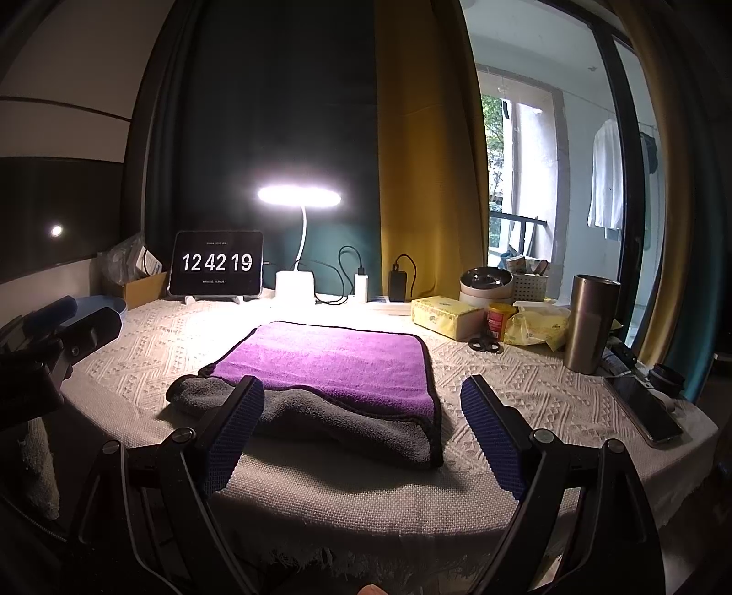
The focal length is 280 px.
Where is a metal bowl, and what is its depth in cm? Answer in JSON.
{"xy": [484, 282], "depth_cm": 59.7}
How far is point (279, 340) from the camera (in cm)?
45.7
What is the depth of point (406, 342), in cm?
48.4
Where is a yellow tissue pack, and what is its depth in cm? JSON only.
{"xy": [448, 316], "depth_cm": 50.2}
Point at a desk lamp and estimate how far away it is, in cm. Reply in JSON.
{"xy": [293, 286], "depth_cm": 66.1}
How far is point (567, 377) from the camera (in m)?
0.342
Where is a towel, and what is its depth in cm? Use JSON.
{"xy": [377, 416], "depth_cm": 26.6}
